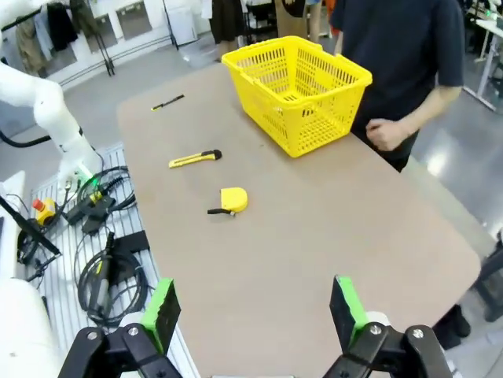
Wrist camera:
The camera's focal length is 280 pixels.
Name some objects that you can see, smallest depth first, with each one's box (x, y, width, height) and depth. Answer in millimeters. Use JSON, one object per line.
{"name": "yellow plastic basket", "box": [222, 36, 150, 122], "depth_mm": 590}
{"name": "yellow utility knife", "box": [169, 150, 53, 19], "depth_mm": 738}
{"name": "red emergency stop button", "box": [32, 198, 13, 14], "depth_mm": 795}

